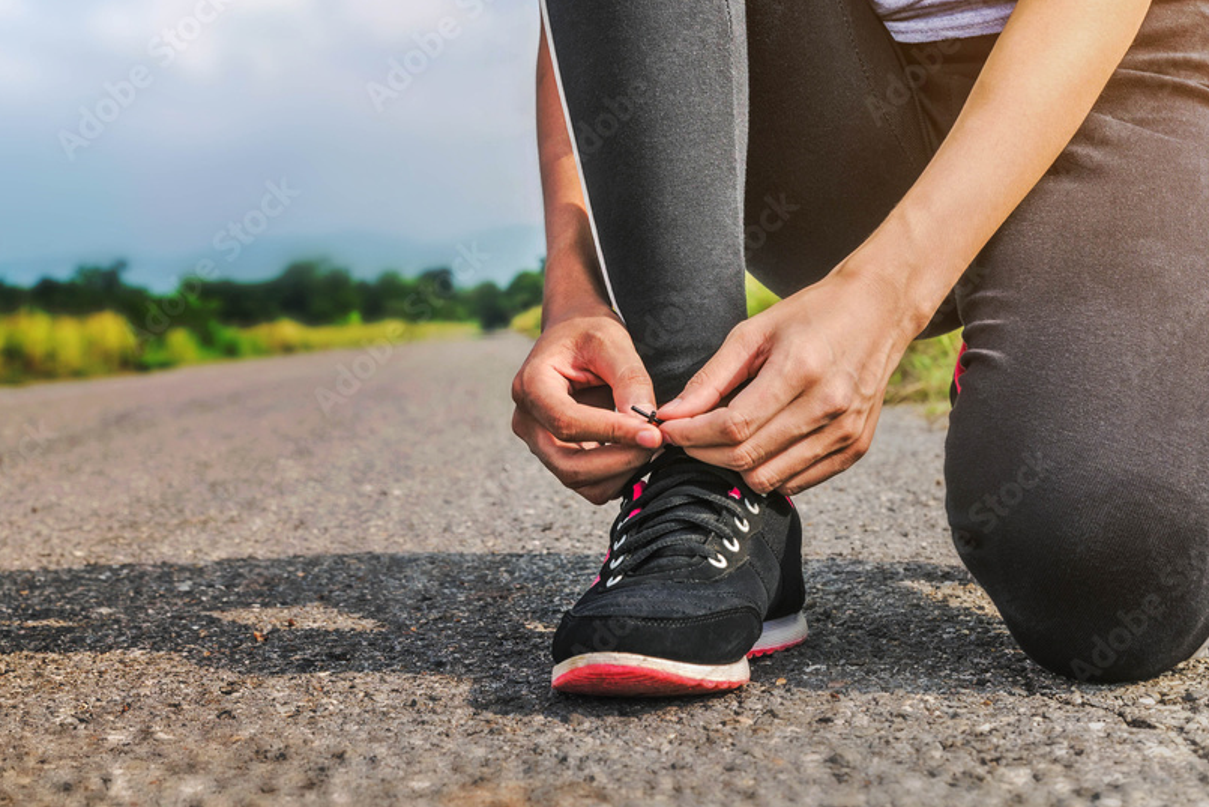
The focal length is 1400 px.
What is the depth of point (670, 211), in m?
0.723
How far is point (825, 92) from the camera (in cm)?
88.7
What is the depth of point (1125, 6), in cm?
73.1
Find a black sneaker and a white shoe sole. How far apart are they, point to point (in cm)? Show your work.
Black sneaker: at (687, 588), depth ≈ 67.6 cm
White shoe sole: at (669, 669), depth ≈ 66.1 cm
Gap in the image plane ≈ 3.7 cm
Depth gap = 67.6 - 66.1 = 1.5 cm
Distance = √(gap in the image plane² + depth gap²) = √(3.7² + 1.5²) = 4.0 cm
